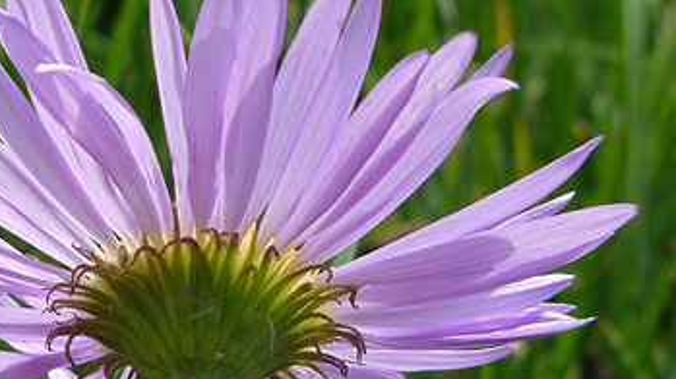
distance from camera to the purple petal @ column 492, row 254 in metres? Roughly is fine. Digits only.
=> 0.10
How far into the scene is the flower @ column 221, row 211, counting from the camera in metres? Roughly is fine. Digits only.
=> 0.11
